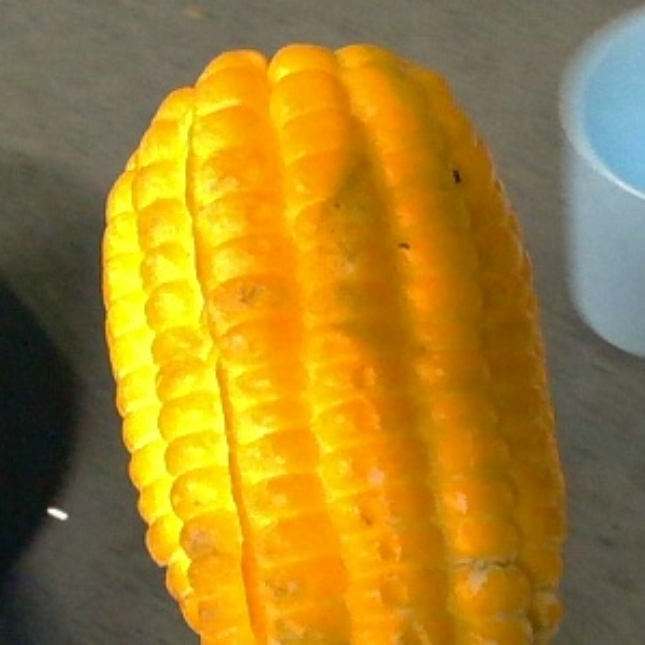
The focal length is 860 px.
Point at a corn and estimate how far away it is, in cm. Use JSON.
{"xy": [324, 333], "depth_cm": 7.5}
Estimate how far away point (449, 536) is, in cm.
7.4
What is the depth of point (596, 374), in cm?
28.2
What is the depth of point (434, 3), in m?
0.38
